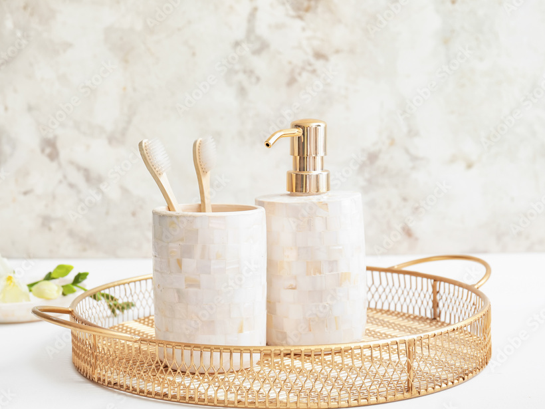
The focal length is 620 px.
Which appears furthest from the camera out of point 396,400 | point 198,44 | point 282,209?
point 198,44

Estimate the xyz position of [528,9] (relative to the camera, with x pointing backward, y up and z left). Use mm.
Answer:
(-1173, 364, -478)

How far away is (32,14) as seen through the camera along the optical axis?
112 cm

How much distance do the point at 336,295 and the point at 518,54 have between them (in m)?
0.84

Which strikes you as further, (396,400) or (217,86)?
(217,86)

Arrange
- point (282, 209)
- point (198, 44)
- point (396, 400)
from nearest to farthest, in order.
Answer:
point (396, 400), point (282, 209), point (198, 44)

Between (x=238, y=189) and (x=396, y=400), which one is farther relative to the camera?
(x=238, y=189)

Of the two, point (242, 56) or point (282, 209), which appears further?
point (242, 56)

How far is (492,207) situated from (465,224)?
0.20ft

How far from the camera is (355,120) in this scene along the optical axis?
1179 millimetres

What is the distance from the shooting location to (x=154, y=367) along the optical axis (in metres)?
0.47

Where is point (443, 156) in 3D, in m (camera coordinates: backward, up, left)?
(-1.21, 0.09, -0.33)

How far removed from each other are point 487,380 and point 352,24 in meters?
0.80

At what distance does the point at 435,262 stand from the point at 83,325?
2.55ft

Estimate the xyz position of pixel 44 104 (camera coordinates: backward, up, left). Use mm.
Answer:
(-1143, 188, 428)

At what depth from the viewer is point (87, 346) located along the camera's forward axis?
19.6 inches

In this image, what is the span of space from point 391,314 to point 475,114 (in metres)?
0.62

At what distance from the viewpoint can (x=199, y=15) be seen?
114cm

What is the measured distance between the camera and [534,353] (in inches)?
23.4

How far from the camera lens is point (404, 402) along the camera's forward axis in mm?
461

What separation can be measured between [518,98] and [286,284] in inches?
33.2

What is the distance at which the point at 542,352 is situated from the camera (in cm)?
60

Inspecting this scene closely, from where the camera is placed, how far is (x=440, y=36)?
1167 millimetres
